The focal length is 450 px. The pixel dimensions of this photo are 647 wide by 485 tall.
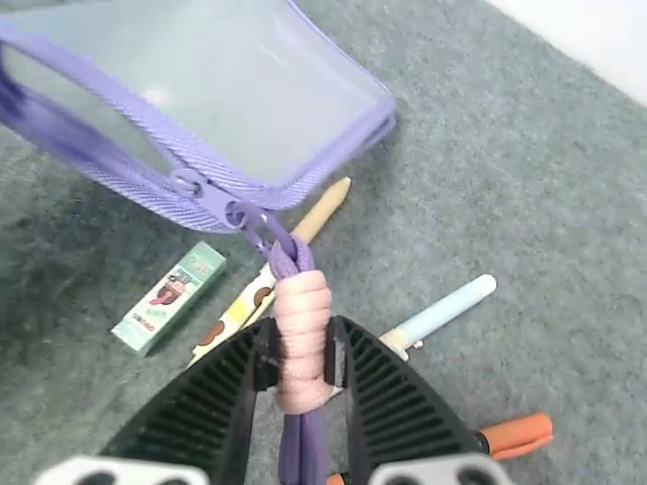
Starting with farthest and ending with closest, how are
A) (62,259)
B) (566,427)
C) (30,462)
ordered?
(566,427), (62,259), (30,462)

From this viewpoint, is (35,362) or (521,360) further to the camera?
(521,360)

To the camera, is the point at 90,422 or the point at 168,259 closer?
the point at 90,422

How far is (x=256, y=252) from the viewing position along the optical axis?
255 millimetres

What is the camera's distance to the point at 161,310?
0.699 feet

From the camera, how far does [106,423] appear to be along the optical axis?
7.94 inches

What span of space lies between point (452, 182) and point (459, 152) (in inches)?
1.15

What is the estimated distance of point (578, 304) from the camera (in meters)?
0.292

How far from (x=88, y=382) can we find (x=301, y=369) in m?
0.138

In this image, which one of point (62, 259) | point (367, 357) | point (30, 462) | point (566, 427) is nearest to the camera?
point (367, 357)

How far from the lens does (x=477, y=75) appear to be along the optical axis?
0.369 metres

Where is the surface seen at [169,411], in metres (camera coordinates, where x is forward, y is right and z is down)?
(0.087, -0.031, 0.032)

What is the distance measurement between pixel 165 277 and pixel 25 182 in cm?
9.7

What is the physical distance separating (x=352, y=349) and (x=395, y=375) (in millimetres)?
15

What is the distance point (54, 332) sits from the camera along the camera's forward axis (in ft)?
0.697

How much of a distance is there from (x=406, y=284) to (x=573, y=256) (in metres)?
0.126

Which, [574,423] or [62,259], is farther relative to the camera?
[574,423]

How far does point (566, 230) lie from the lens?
1.042ft

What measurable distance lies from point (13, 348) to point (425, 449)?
20.4 cm

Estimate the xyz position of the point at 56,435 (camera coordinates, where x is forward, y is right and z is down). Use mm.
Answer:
(195, -119, 83)

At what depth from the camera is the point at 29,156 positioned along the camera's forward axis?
248 millimetres

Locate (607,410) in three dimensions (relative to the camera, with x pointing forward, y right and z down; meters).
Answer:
(0.263, 0.157, 0.097)

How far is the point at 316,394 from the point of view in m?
0.122
